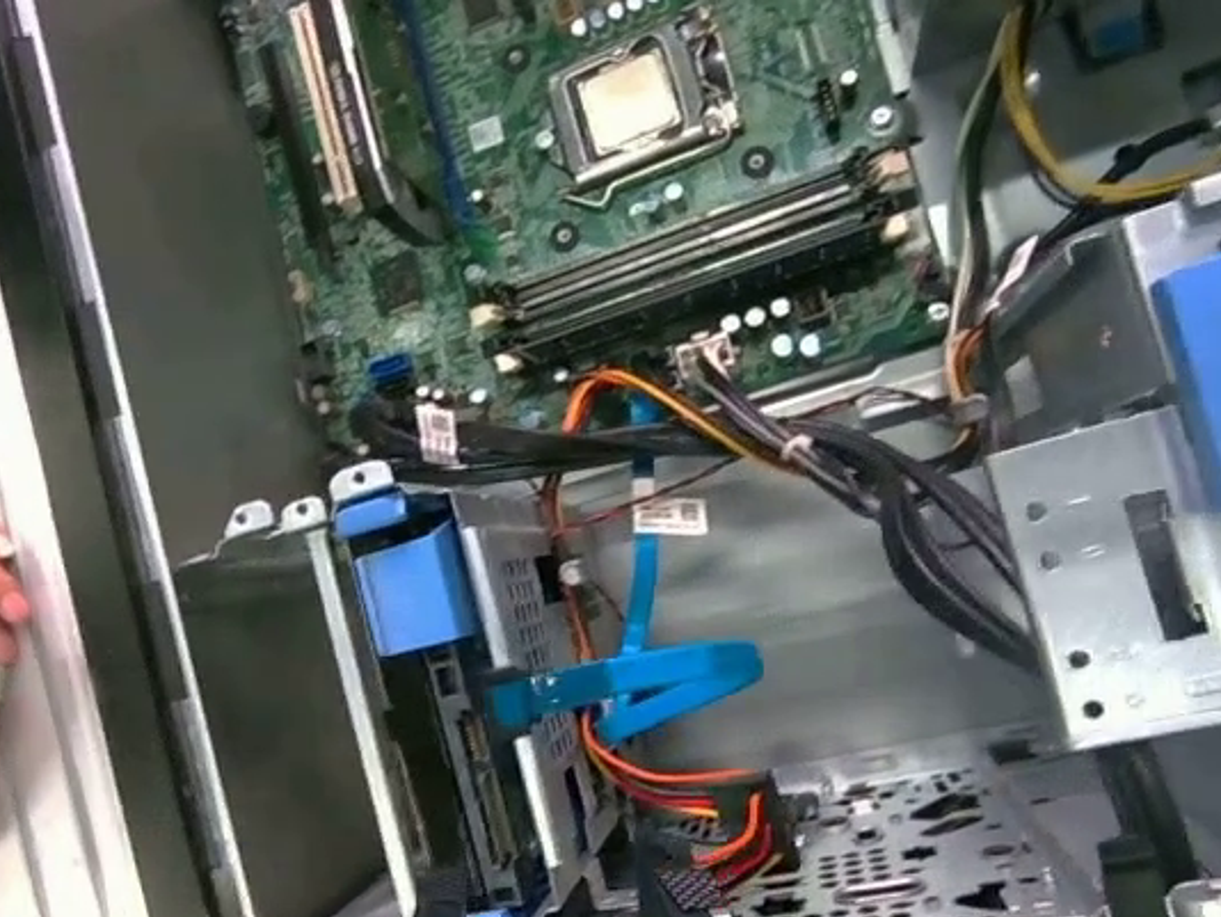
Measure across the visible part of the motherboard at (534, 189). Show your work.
Actual size ≈ 24.9 cm
Endpoints: (283, 232), (905, 126)
Size in pixels = √((905 − 283)² + (232 − 126)²) = 631 px
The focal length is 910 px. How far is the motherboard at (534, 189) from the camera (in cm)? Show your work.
Depth = focal length × actual size / size in pixels = 910 × 24.9 / 631 = 35.9 cm
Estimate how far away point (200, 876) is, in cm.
22.9
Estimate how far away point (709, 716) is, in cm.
36.1
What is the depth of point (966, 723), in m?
0.332
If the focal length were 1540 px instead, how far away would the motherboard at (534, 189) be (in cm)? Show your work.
Depth = focal length × actual size / size in pixels = 1540 × 24.9 / 631 = 60.8 cm
